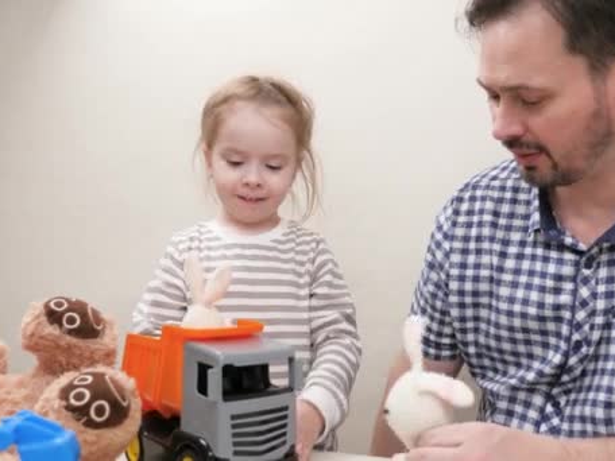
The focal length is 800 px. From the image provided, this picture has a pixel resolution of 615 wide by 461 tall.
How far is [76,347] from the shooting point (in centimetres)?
68

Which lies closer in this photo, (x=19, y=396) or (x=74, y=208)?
(x=19, y=396)

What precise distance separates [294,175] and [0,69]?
2.23 feet

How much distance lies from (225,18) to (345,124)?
0.27m

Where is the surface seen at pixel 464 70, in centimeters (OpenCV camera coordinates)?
(24, -24, 120)

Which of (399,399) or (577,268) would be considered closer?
(399,399)

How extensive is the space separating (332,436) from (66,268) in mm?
639

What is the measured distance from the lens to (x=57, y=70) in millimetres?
1423

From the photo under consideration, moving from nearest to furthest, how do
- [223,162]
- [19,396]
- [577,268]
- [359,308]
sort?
1. [19,396]
2. [577,268]
3. [223,162]
4. [359,308]

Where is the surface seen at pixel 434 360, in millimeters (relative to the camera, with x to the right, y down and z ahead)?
(169, 173, 1059)

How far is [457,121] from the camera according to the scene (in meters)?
1.21

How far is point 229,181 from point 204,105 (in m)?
0.21

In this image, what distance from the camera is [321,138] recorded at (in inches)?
50.3

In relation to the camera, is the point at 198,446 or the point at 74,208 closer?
the point at 198,446

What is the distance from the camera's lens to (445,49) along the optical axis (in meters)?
1.20

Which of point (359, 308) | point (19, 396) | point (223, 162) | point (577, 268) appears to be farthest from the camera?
point (359, 308)

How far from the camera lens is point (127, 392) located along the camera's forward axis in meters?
0.58

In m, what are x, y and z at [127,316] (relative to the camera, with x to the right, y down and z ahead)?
(-0.32, 0.15, 1.41)

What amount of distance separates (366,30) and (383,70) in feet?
0.23

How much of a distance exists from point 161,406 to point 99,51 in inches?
31.9

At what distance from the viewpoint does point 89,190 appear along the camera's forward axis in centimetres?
142

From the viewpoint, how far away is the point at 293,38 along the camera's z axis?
4.20ft

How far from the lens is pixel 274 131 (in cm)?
106
